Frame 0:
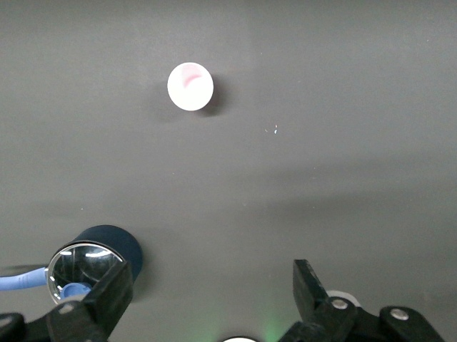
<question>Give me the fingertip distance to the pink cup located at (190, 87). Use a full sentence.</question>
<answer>The pink cup located at (190, 87) sits 39.8 cm from the gripper's fingertips.</answer>
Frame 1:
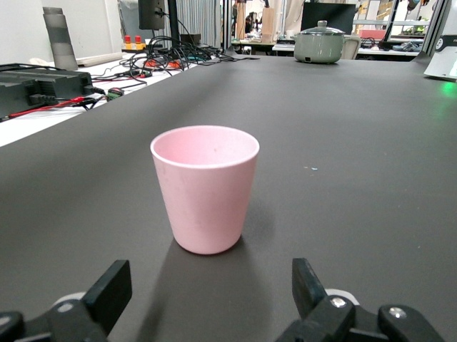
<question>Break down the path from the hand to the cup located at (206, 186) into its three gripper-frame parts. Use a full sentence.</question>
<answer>For the tool tip to get to the cup located at (206, 186), move it 0.5 cm left, 5.3 cm up and 1.3 cm forward.</answer>
